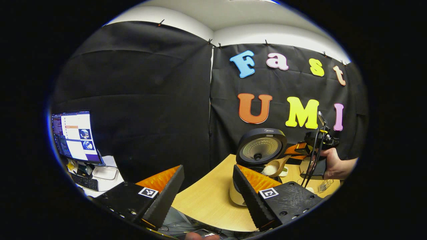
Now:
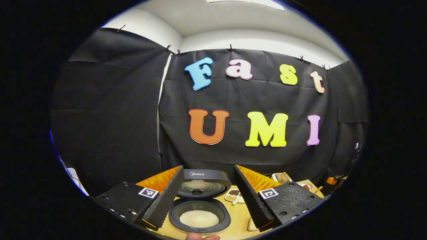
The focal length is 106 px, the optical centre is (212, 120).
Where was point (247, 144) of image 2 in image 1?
[286, 124]
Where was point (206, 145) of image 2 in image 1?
[253, 124]
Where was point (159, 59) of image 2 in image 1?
[205, 51]
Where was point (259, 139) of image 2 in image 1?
[296, 120]
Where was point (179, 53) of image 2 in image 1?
[221, 46]
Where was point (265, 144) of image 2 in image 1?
[301, 125]
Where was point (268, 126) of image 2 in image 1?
[303, 109]
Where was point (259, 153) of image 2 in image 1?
[296, 133]
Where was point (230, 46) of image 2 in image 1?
[265, 41]
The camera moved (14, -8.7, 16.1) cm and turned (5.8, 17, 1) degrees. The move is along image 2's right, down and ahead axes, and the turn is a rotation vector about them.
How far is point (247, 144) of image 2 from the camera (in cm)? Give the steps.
Same point in image 1: (286, 124)
Lens distortion: too large to triangulate
Estimated depth ~ 78.4 cm
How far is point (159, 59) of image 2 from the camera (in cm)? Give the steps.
Same point in image 1: (205, 51)
Lens distortion: too large to triangulate
Estimated depth ~ 78.5 cm
